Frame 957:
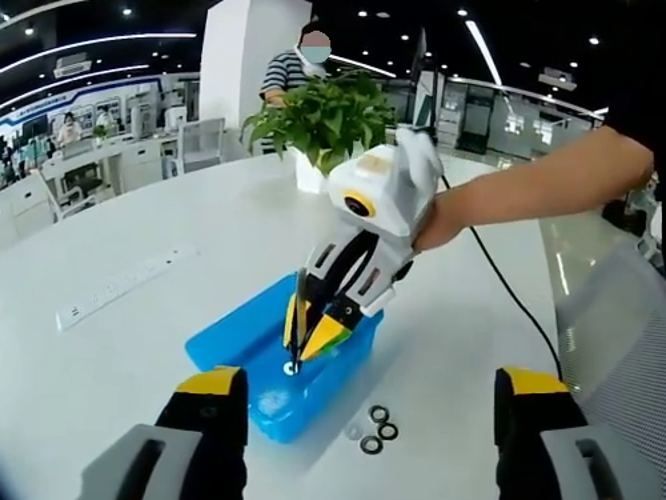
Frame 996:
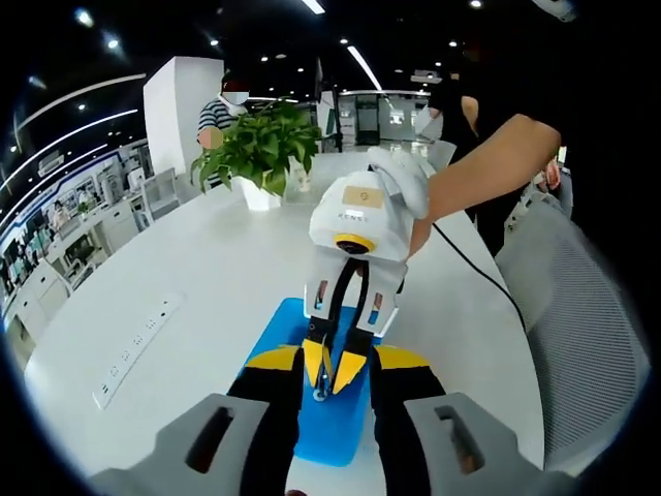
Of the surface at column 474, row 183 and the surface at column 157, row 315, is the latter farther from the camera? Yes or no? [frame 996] Yes
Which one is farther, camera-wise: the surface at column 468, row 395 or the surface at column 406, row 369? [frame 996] Looks like the surface at column 468, row 395.
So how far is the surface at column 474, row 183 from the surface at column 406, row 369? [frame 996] ~0.21 m
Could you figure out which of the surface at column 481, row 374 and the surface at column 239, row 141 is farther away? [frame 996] The surface at column 239, row 141, I'd say.
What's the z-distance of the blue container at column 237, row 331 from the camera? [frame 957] 0.27 m.
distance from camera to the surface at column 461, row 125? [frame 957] The surface at column 461, row 125 sits about 5.23 m away.
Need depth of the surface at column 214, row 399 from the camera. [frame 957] 0.08 m.
